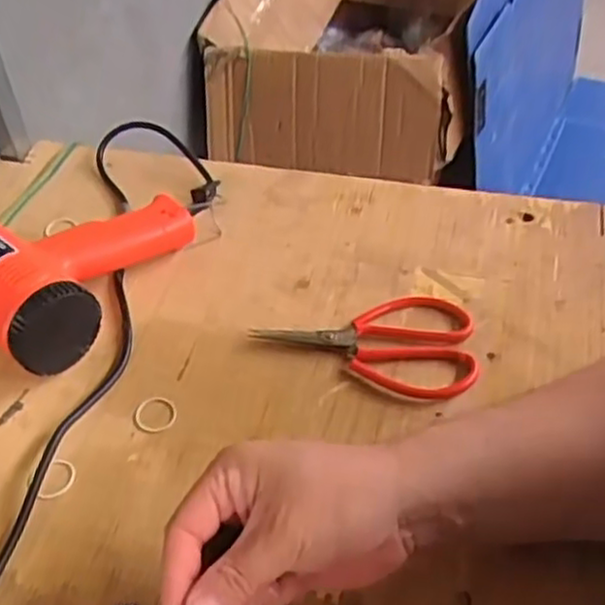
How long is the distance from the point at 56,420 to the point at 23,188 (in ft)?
1.004

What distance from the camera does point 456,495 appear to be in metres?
0.376

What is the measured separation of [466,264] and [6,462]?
37.7 cm

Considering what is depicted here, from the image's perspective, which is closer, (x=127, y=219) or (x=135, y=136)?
(x=127, y=219)

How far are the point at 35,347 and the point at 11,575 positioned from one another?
15.0 cm

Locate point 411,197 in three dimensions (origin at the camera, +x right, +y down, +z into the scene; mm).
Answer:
(97, -94, 672)

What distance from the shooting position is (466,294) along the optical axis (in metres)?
0.578

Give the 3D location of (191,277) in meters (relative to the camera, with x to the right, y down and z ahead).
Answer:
(-0.092, -0.020, 0.601)

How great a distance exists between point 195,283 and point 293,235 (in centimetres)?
10.0

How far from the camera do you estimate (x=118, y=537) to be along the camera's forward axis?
442 mm

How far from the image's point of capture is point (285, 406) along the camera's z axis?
511mm

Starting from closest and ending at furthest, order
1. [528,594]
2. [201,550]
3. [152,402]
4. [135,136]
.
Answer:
[201,550] < [528,594] < [152,402] < [135,136]

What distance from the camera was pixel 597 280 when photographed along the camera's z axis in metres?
0.589

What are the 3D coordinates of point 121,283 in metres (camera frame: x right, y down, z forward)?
(-0.148, -0.015, 0.594)

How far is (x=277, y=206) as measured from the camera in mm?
671

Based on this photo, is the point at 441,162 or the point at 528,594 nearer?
the point at 528,594

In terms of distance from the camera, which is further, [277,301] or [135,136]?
[135,136]

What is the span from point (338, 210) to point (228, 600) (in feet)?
1.322

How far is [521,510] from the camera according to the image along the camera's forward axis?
39.1 centimetres

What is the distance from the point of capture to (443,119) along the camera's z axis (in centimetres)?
135.9

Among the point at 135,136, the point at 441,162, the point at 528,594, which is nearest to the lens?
the point at 528,594

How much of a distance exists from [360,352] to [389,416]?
2.17 inches

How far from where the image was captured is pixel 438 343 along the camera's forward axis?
0.540 m
